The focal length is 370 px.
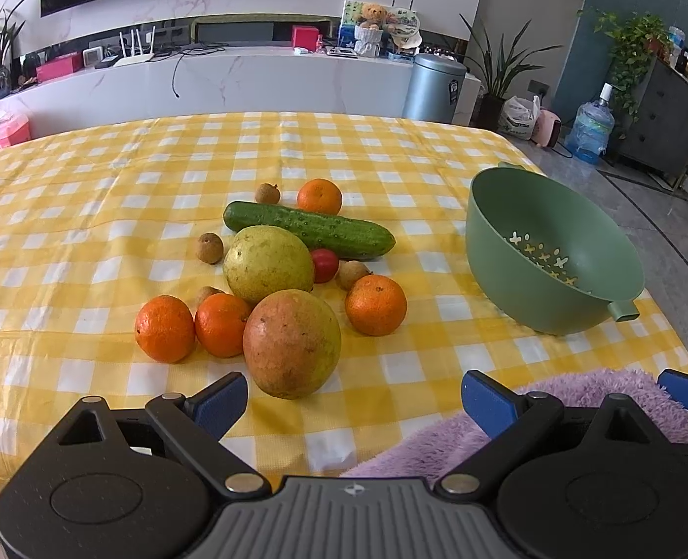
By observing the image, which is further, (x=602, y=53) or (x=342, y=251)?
(x=602, y=53)

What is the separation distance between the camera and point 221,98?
154.5 centimetres

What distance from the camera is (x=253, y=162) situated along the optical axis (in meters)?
0.454

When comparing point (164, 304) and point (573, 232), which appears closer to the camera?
point (164, 304)

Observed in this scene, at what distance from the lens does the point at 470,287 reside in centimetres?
33.5

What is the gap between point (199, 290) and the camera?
11.38 inches

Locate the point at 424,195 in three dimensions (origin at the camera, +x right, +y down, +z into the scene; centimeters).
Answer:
(10.0, -10.4, 44.4)

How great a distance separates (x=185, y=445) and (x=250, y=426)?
159 mm

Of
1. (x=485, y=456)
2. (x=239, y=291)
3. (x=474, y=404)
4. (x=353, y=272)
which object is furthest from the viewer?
(x=353, y=272)

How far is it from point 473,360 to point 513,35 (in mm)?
2306

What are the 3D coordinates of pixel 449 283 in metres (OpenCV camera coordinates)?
(0.098, 0.003, 0.334)

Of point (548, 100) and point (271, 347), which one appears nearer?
point (271, 347)

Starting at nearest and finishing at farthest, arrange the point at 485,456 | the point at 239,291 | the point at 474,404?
the point at 485,456, the point at 474,404, the point at 239,291

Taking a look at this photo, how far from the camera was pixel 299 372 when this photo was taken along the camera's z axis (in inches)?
8.13

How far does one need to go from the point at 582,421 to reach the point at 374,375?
0.185 m

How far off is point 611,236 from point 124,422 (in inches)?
17.24

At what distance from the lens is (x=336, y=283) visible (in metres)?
0.315

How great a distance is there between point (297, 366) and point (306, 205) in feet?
0.641

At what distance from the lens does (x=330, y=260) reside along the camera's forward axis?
1.011 feet

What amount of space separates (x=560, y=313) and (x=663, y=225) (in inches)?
89.01

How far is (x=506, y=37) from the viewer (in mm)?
1713

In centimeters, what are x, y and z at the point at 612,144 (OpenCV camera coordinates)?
(194.1, -100.0, 202.2)

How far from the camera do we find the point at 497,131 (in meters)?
1.956
